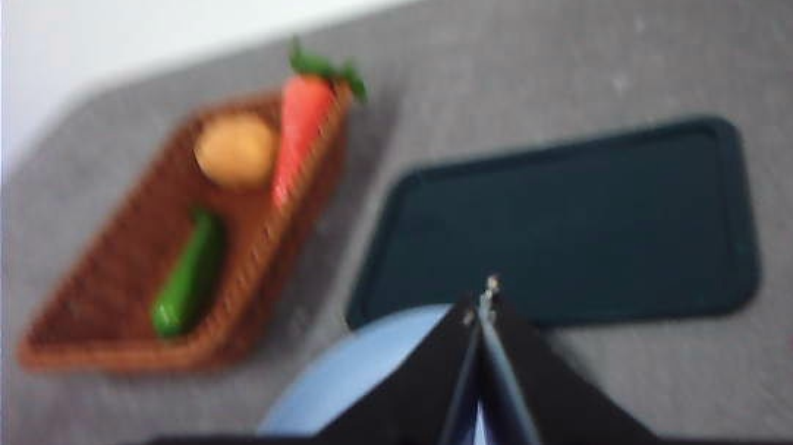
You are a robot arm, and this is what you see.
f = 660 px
- Depth-wise, the pepper located at (x=183, y=294) or the black tray located at (x=623, y=227): which comes first?
- The black tray.
- What's the biggest dimension of the black tray located at (x=623, y=227), in mm?
- Around 264 millimetres.
